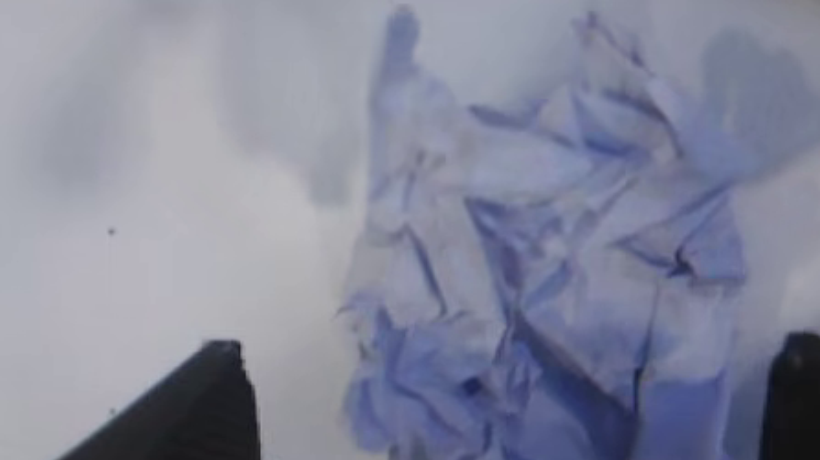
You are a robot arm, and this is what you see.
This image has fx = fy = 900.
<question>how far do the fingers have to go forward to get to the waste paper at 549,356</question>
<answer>0.8 cm</answer>
